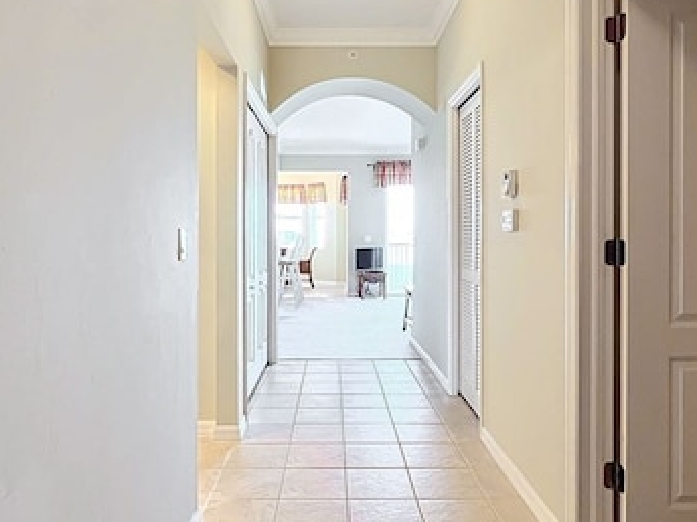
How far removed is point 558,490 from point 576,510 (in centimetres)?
18

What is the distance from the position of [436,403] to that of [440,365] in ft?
2.72

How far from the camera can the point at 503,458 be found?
313 centimetres

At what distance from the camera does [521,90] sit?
2780 mm

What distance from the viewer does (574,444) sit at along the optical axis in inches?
86.9

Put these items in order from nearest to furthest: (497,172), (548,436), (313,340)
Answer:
(548,436) → (497,172) → (313,340)

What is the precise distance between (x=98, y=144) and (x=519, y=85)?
1964 mm

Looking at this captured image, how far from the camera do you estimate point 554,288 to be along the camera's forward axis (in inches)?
94.6

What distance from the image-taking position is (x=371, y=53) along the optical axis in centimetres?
503

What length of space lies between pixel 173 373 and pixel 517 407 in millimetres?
1562

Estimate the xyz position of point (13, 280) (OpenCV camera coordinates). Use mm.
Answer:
(-549, 30, 1057)

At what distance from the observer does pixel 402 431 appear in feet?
12.3

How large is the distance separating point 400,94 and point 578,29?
313cm

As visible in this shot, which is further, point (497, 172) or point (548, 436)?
point (497, 172)

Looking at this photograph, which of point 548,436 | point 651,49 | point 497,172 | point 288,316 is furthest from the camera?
point 288,316

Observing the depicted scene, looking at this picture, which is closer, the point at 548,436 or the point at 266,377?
the point at 548,436

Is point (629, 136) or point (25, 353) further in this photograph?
point (629, 136)

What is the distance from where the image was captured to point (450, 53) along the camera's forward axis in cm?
443

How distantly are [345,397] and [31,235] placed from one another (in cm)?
355

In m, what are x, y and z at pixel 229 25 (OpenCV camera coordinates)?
(-0.58, -1.16, 3.13)

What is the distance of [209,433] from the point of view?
3576mm

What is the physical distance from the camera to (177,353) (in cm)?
218

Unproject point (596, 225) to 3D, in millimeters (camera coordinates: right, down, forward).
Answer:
(806, -119, 2139)
